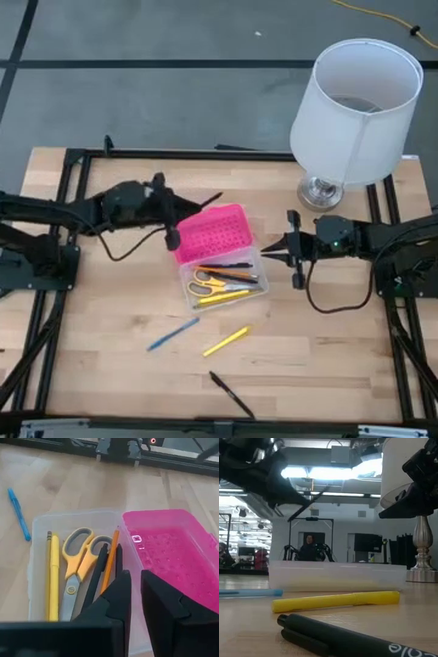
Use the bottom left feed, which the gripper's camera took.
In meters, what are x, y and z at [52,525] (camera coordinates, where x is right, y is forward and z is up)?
(-0.088, 0.311, 0.034)

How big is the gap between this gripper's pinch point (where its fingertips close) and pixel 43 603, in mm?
156

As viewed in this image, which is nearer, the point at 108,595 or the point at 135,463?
the point at 108,595

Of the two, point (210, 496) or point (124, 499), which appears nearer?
point (124, 499)

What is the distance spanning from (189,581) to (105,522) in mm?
159

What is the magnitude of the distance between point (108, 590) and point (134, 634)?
0.522 feet

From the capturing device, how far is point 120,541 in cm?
30.3

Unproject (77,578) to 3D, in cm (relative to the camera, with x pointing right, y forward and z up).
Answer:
(-4.1, 25.8, -3.9)

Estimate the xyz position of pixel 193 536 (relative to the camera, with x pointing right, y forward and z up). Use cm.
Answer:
(14.9, 34.3, 1.9)

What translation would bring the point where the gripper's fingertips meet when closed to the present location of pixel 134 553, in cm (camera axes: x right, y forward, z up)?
(1.6, 14.6, 1.0)

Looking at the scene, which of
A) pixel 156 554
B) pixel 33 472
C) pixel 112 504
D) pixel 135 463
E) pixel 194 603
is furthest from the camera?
pixel 135 463

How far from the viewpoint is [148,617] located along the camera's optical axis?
93 mm

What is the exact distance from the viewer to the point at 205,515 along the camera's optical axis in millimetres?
419

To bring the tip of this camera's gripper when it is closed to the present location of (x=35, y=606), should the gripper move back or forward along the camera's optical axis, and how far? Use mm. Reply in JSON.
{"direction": "forward", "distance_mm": 105}

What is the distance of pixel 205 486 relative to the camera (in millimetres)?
518

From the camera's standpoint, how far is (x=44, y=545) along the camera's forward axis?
0.29 m

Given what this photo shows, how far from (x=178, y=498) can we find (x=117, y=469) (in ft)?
0.60

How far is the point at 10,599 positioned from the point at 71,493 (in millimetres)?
253

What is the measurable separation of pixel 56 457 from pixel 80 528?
31.4cm

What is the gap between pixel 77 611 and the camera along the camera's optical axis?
0.758 ft

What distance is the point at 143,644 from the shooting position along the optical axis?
20.8cm

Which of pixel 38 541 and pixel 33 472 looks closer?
pixel 38 541

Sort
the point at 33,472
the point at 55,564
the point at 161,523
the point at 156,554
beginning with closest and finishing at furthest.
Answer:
the point at 55,564
the point at 156,554
the point at 161,523
the point at 33,472

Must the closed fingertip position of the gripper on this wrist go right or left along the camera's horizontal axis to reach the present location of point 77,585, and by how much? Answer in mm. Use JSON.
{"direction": "left", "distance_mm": 56}

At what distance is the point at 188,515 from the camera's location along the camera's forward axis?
35.4 cm

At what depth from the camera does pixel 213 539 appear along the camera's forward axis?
30.7 centimetres

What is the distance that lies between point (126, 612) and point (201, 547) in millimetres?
303
